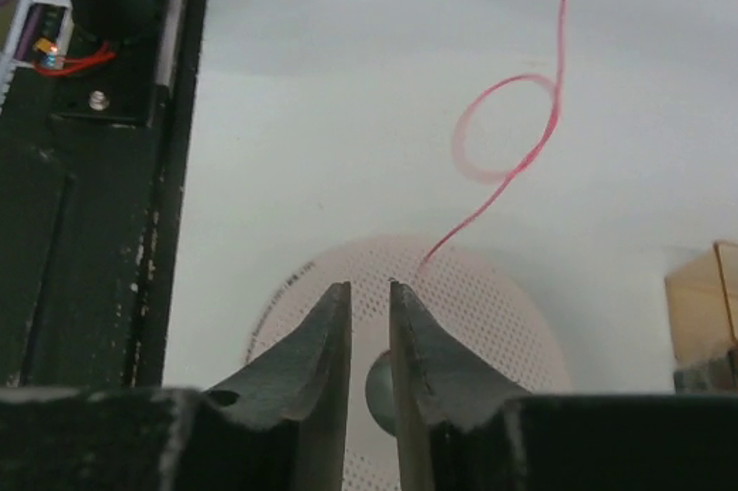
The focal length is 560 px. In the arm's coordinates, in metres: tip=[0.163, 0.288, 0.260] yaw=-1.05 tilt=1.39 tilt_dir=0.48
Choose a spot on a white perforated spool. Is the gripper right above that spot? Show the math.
White perforated spool: at (473, 300)
Where the gripper would land: (296, 435)
Error right in the image: about 0.100 m
Error up in the image: about 0.073 m
Image right, in the arm's axes = (cos(yaw), sin(yaw)) = (cos(-1.05), sin(-1.05)) = (0.498, -0.867)
Image up, in the arm's axes = (-sin(yaw), cos(yaw)) = (0.867, 0.498)
Move = error right * image right + error up * image up = 0.100 * (0.498, -0.867) + 0.073 * (0.867, 0.498) = (0.113, -0.050) m
Goal = tip + move = (0.163, 0.288) + (0.113, -0.050) = (0.276, 0.238) m
Distance to move = sqrt(0.113^2 + (-0.050)^2) = 0.124 m
Lined up (within 0.02 m)? 0.124 >= 0.02, so no
